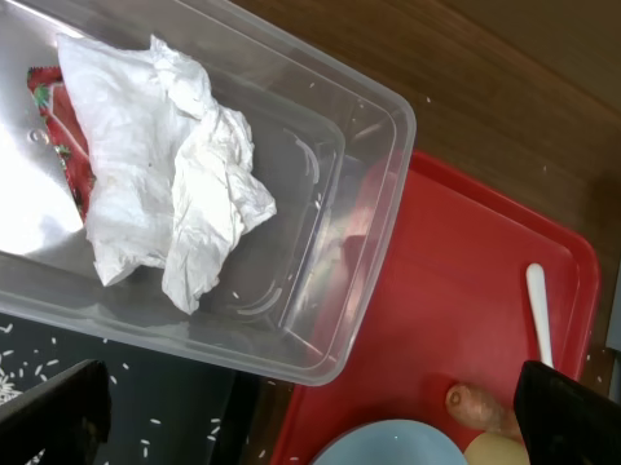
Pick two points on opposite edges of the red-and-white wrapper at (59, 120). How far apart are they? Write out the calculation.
Actual size ≈ 8.9 cm
Endpoints: (40, 68), (89, 197)
Size in pixels = √((89 − 40)² + (197 − 68)²) = 138 px
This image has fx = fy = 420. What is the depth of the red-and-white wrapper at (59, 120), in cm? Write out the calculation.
Depth = focal length × actual size / size in pixels = 420 × 8.9 / 138 = 27.1 cm
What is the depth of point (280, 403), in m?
0.33
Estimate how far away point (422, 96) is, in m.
0.39
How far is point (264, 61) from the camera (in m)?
0.26
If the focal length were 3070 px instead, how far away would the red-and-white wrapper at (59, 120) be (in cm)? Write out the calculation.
Depth = focal length × actual size / size in pixels = 3070 × 8.9 / 138 = 198.0 cm
